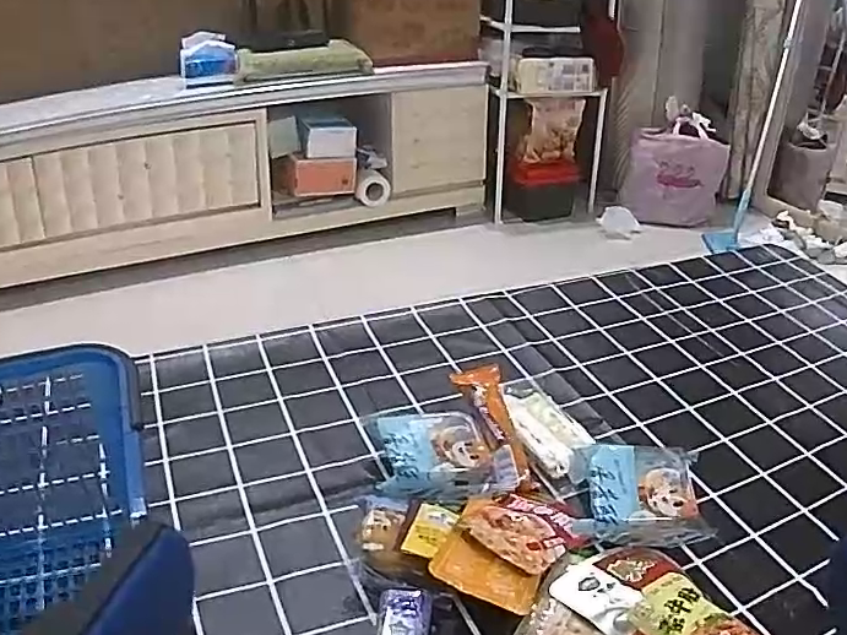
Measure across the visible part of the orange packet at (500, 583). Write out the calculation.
True size ≈ 6.3 cm
Edge pixels: (439, 551), (535, 601)
Size in the image = √((535 − 439)² + (601 − 551)²) = 108 px
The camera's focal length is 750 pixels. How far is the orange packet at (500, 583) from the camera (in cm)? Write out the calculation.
Distance = focal length × true size / size in the image = 750 × 6.3 / 108 = 43.8 cm
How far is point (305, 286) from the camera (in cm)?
168.8
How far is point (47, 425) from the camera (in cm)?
53.3
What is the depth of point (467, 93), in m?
1.91
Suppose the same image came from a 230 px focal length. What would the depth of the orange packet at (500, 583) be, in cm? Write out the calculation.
Distance = focal length × true size / size in the image = 230 × 6.3 / 108 = 13.4 cm
